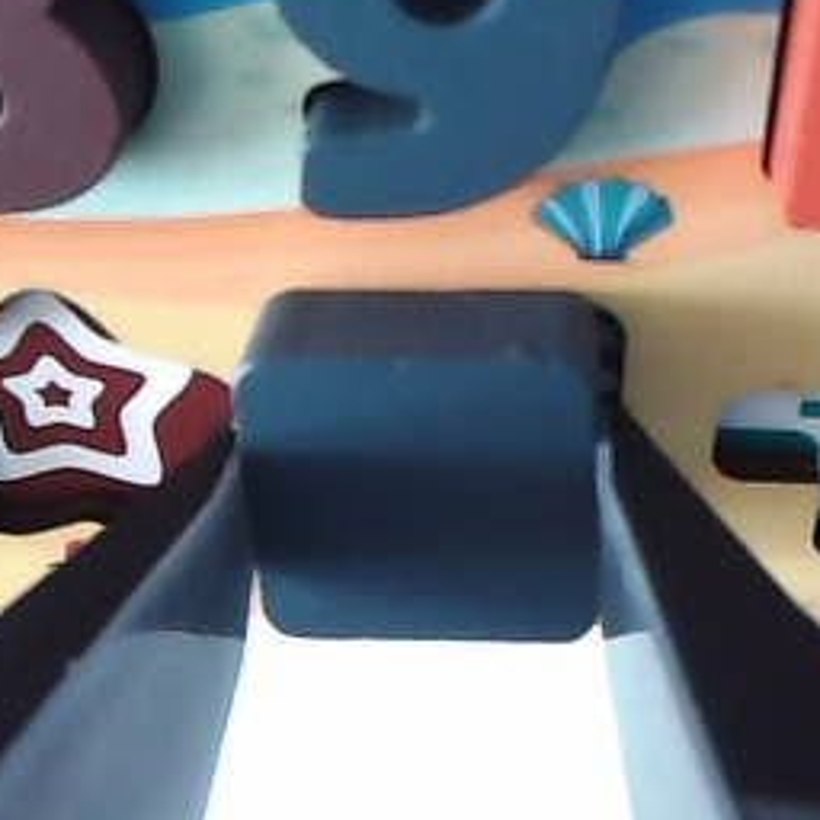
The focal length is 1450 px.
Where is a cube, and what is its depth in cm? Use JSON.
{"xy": [427, 462], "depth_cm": 12.6}
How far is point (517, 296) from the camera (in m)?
0.132
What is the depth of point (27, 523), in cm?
15.6
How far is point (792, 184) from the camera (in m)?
0.119
